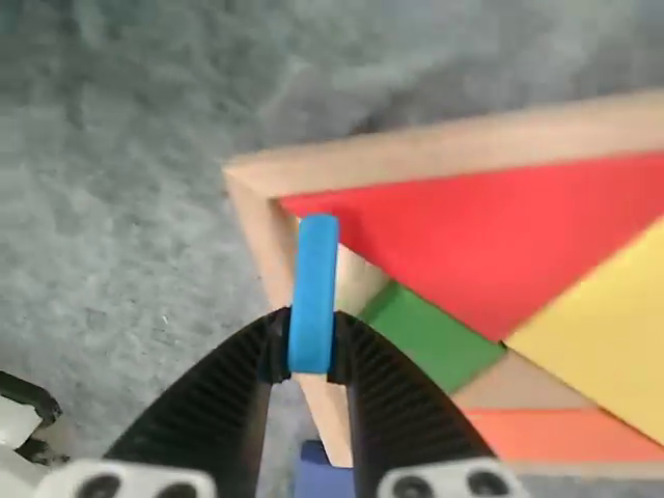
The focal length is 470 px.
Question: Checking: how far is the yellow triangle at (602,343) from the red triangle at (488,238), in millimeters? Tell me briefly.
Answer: The distance is about 47 mm.

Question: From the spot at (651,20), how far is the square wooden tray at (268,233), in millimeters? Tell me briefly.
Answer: Just about 99 mm.

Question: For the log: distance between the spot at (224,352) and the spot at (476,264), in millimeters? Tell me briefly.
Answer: Estimated: 66 mm.

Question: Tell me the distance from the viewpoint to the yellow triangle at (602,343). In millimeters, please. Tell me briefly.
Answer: The camera is 129 mm from the yellow triangle at (602,343).

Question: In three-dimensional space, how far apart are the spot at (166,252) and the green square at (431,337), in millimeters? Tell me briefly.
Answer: I get 84 mm.

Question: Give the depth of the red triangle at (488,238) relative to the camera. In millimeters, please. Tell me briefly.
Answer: Estimated at 116 mm.

